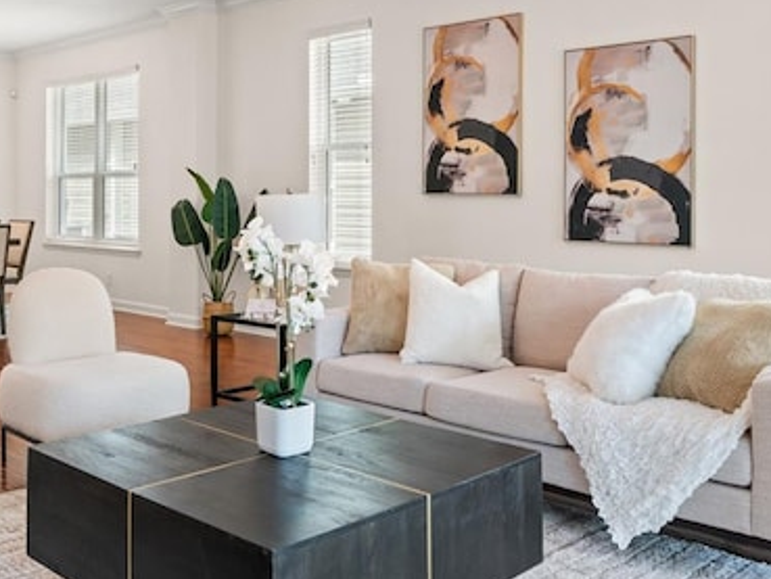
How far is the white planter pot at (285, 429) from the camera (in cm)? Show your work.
Edge pixels: (255, 429), (315, 429)
Actual span ≈ 17.4 cm
Span in pixels = 315 − 255 = 60 px
Focal length ≈ 880 px
Depth = focal length × actual span ÷ span in pixels = 880 × 17.4 ÷ 60 = 255.2 cm
